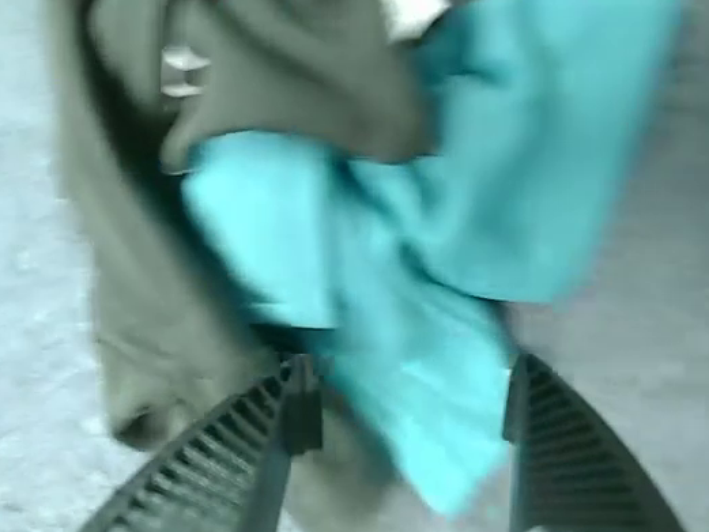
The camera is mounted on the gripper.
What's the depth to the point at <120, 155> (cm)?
20.0
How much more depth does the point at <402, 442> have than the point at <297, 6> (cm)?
5.7
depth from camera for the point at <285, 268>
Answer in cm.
20.5
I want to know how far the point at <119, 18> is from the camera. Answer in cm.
19.9
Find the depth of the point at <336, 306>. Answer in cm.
21.3
